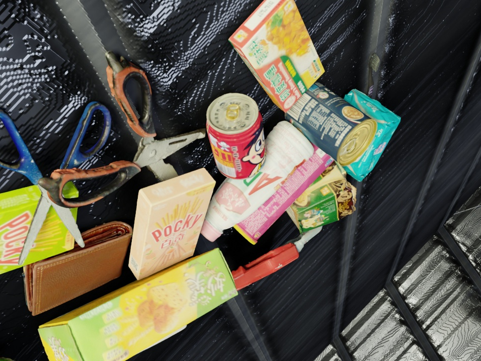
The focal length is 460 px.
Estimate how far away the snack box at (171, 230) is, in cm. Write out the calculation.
Edge pixels: (204, 168), (136, 279)
Actual size ≈ 15.6 cm
Size in pixels = √((204 − 136)² + (279 − 168)²) = 130 px
Distance from the camera = focal length × actual size ÷ size in pixels = 460 × 15.6 ÷ 130 = 55.2 cm
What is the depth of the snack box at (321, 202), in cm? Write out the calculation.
Edge pixels: (292, 220), (350, 183)
Actual size ≈ 11.8 cm
Size in pixels = √((350 − 292)² + (220 − 183)²) = 69 px
Distance from the camera = focal length × actual size ÷ size in pixels = 460 × 11.8 ÷ 69 = 78.7 cm
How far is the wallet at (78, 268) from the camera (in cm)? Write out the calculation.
Edge pixels: (24, 291), (131, 238)
Actual size ≈ 14.1 cm
Size in pixels = √((131 − 24)² + (291 − 238)²) = 119 px
Distance from the camera = focal length × actual size ÷ size in pixels = 460 × 14.1 ÷ 119 = 54.5 cm
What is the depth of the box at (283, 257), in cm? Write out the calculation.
Edge pixels: (232, 276), (321, 230)
Actual size ≈ 18.7 cm
Size in pixels = √((321 − 232)² + (276 − 230)²) = 100 px
Distance from the camera = focal length × actual size ÷ size in pixels = 460 × 18.7 ÷ 100 = 86.0 cm
